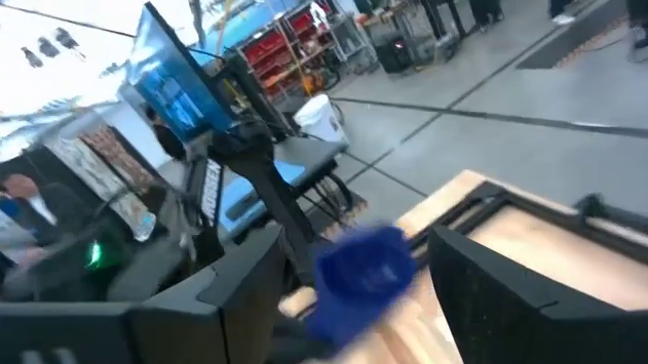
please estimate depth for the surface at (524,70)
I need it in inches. approximately 112.4 inches
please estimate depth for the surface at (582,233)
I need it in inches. approximately 20.2 inches
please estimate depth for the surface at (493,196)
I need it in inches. approximately 26.3 inches
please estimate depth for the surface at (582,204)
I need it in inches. approximately 20.6 inches
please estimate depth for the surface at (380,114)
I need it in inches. approximately 147.0 inches
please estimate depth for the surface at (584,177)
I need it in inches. approximately 65.0 inches
